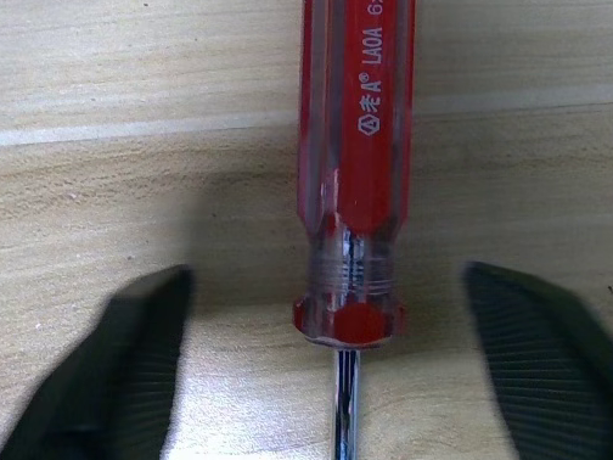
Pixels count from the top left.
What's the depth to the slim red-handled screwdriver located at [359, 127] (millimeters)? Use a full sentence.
Relative to the camera, the slim red-handled screwdriver located at [359, 127] sits at a depth of 91 mm.
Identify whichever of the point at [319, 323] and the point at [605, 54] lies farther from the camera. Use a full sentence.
Depth comparison of the point at [319, 323] and the point at [605, 54]: the farther is the point at [605, 54].
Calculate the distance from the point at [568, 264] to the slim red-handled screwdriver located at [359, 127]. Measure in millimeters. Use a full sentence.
The 3D distance between the point at [568, 264] and the slim red-handled screwdriver located at [359, 127] comes to 62 mm.
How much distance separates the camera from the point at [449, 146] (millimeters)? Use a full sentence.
Looking through the camera, the point at [449, 146] is about 111 mm away.
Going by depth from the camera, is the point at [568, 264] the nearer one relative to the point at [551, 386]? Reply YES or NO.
NO
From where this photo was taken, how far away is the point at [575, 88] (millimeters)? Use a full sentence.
The point at [575, 88] appears at a camera distance of 115 mm.
